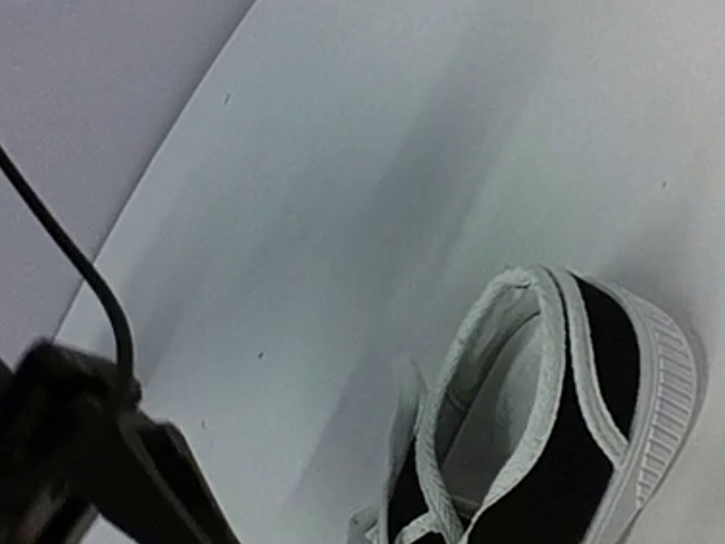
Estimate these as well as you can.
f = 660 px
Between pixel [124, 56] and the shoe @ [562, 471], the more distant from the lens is pixel [124, 56].
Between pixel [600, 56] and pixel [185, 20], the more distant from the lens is pixel [185, 20].
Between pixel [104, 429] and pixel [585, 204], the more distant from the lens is pixel [585, 204].
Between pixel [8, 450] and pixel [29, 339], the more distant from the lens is pixel [29, 339].
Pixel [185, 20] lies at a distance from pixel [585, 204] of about 535 mm.
